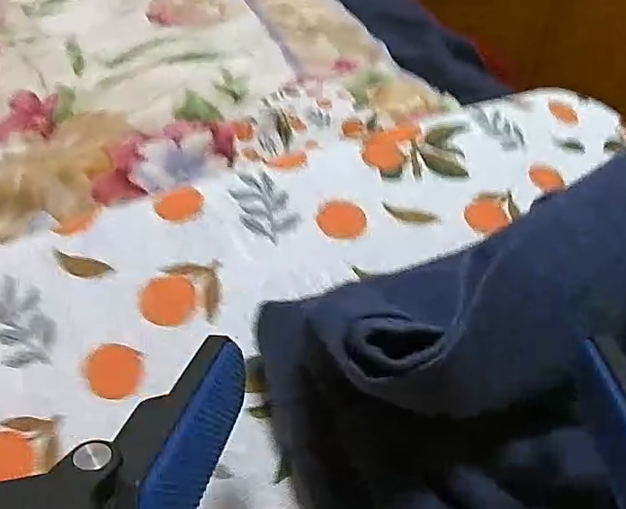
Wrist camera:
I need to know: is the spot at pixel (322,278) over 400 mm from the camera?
no
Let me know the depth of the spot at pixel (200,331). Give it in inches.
7.4 in
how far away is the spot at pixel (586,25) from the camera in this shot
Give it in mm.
1111 mm
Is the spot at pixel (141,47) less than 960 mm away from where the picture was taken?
yes
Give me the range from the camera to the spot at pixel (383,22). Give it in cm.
86.6 cm
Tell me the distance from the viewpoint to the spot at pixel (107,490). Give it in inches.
2.9 in
